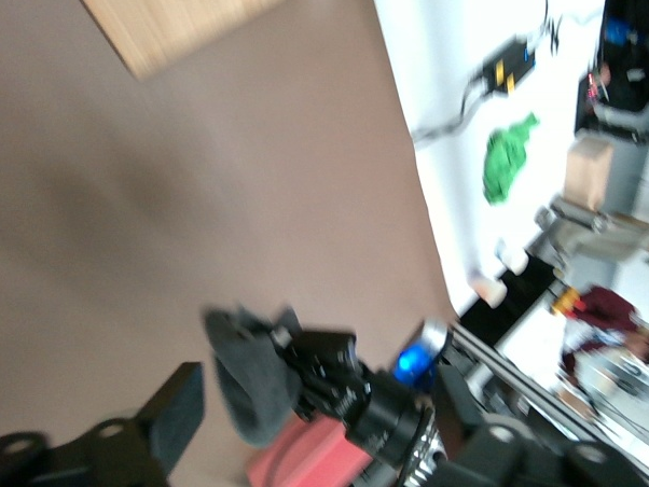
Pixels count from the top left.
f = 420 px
Operator: How far does the arm still need to advance before the fingertips are even with the cloth at [250, 385]? Give it in inches.
Robot: 5.8 in
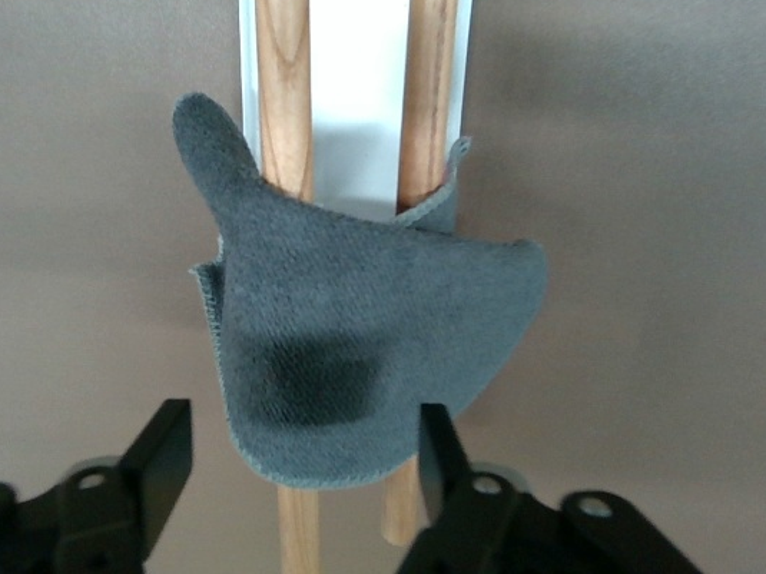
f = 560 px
Operator: How far does the arm still need to advance before the fingertips are even with the tray at [357, 30]? Give it in inches.
Robot: 3.7 in
